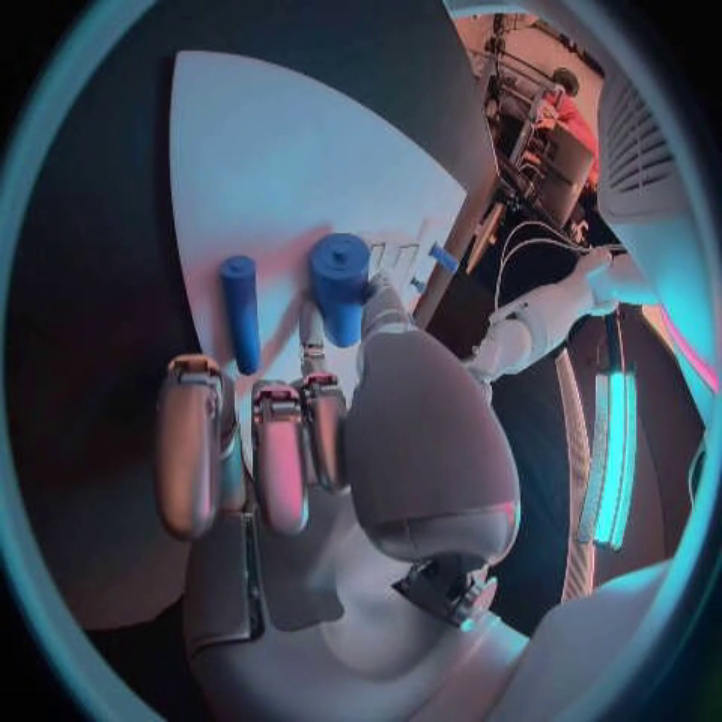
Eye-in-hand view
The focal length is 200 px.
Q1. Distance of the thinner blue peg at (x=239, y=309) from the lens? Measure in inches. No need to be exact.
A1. about 3 in

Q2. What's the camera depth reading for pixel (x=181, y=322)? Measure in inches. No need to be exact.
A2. about 3 in

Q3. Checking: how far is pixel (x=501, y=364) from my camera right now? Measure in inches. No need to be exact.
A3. about 13 in

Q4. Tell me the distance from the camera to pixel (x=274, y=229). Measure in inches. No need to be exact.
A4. about 3 in

